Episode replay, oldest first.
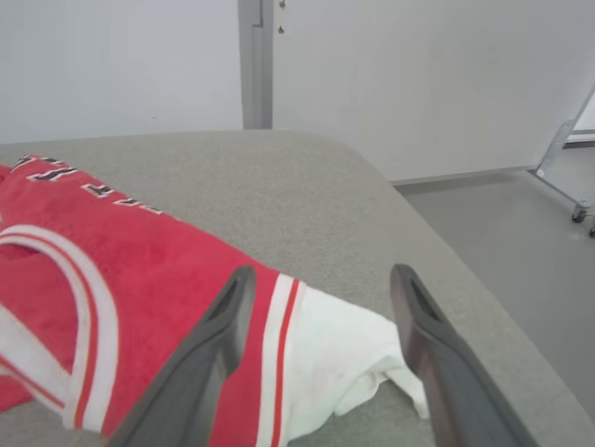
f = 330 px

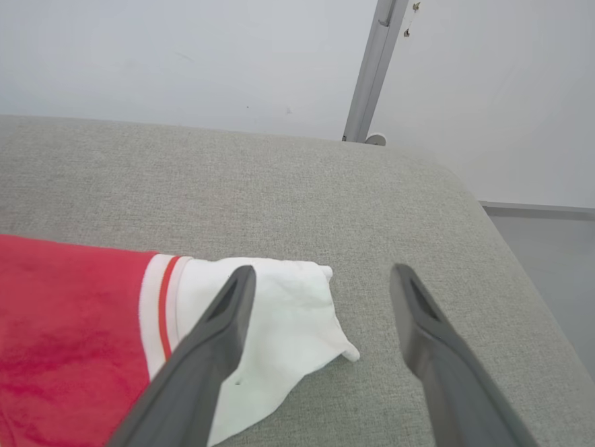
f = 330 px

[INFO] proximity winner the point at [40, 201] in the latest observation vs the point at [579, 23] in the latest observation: The point at [40, 201] in the latest observation.
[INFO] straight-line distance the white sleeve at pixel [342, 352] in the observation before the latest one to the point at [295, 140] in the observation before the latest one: 30.4 cm.
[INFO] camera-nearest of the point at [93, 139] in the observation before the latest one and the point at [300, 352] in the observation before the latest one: The point at [300, 352] in the observation before the latest one.
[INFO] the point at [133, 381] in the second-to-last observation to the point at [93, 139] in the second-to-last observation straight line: 30.6 cm.
